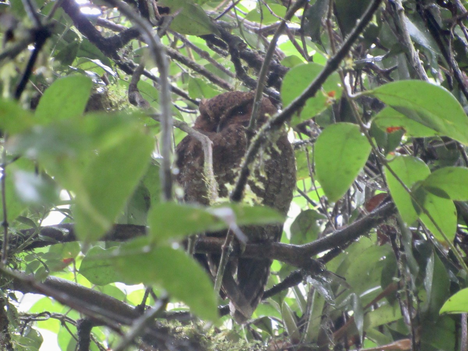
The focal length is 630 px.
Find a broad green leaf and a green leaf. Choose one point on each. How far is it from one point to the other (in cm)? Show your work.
Broad green leaf: at (203, 219), depth ≈ 45.7 cm
Green leaf: at (109, 182), depth ≈ 45.6 cm
Gap in the image plane ≈ 7.2 cm
Depth gap = 45.7 - 45.6 = 0.1 cm
Total distance = √(gap in the image plane² + depth gap²) = √(7.2² + 0.1²) = 7.2 cm
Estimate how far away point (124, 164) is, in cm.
45.4
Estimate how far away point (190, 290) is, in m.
0.466
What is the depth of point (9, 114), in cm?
45.0
